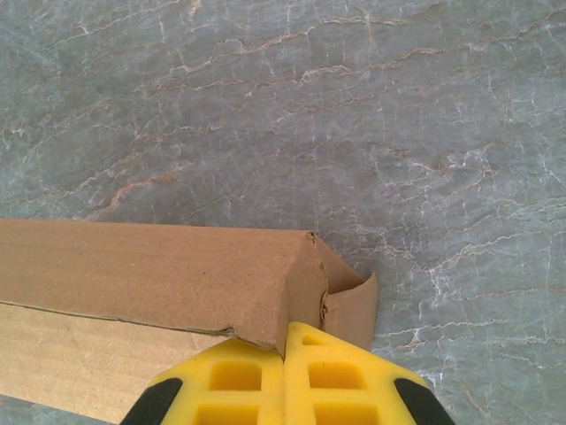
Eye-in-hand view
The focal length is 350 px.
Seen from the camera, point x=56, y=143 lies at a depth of 37 cm.
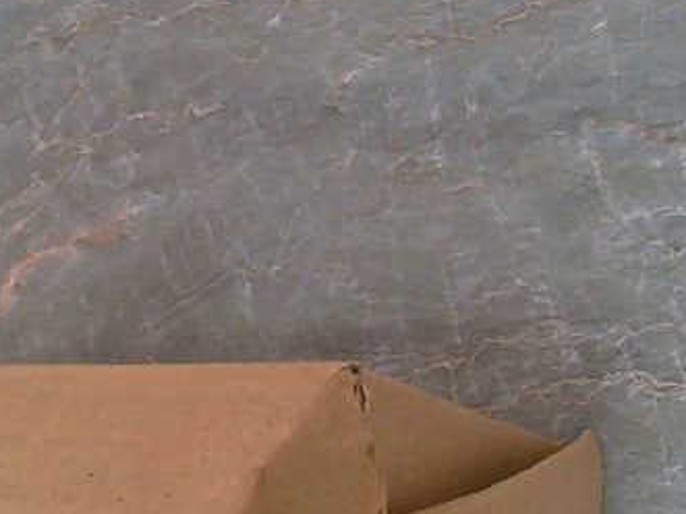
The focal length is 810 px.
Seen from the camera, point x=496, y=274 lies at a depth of 26 cm.
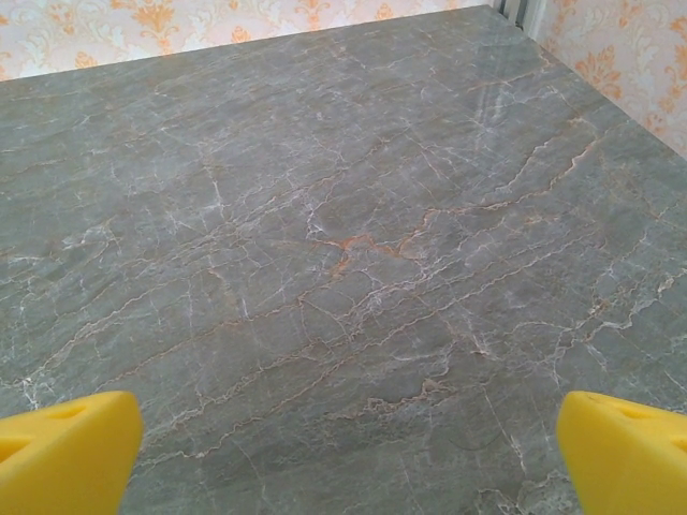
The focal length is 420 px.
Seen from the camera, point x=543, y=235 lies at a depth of 21 cm.
